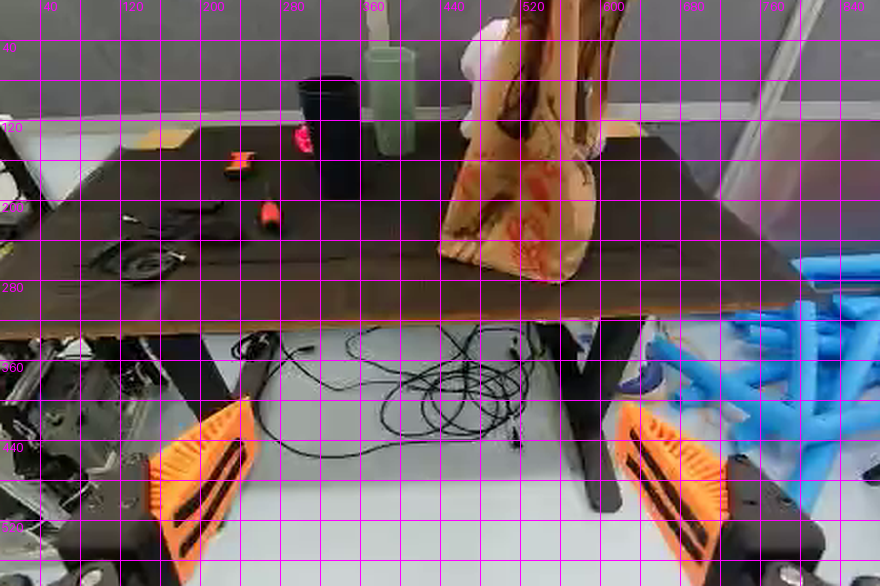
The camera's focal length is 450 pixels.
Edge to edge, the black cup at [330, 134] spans 7.9 cm.
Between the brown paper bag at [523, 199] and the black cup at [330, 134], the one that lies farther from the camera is the black cup.
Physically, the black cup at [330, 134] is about 18.4 cm in length.
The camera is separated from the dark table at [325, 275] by 60.4 cm.
